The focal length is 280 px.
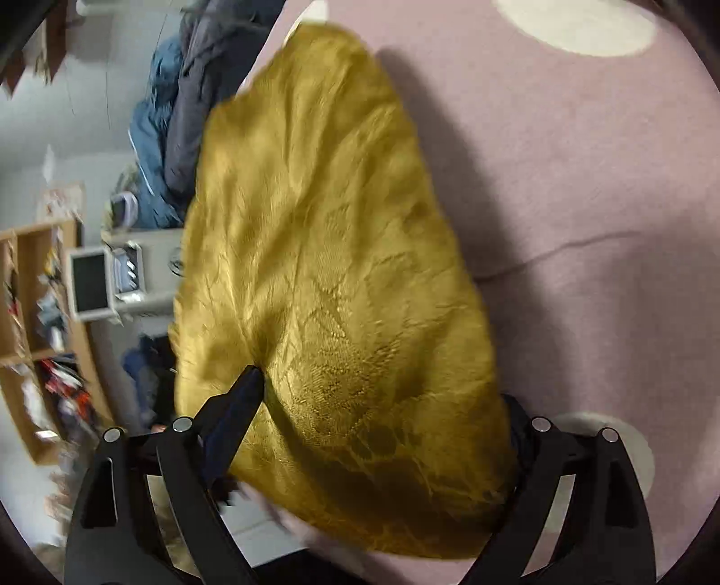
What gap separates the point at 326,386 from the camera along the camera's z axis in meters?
0.092

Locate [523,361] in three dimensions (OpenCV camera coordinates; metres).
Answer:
(0.056, 0.023, 0.080)

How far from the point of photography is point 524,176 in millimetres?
67

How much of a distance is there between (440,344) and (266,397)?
75 millimetres

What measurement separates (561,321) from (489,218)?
0.040m

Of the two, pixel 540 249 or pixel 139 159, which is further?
pixel 139 159

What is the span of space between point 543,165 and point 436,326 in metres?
0.059

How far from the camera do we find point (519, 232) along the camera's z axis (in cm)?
7.4

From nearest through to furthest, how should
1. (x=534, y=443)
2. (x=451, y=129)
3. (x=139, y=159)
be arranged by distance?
(x=534, y=443) → (x=451, y=129) → (x=139, y=159)

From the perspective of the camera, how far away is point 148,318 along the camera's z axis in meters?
1.188

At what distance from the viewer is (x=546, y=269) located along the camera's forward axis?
0.225 ft

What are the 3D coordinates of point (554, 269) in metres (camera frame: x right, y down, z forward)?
(0.058, -0.008, 0.067)

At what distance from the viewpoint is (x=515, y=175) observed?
0.228ft

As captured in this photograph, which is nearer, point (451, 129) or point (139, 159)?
point (451, 129)

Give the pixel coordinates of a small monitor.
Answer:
[90, 284]

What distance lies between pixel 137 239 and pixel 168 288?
293 millimetres

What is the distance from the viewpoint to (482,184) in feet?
0.261

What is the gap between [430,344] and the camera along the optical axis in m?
0.076
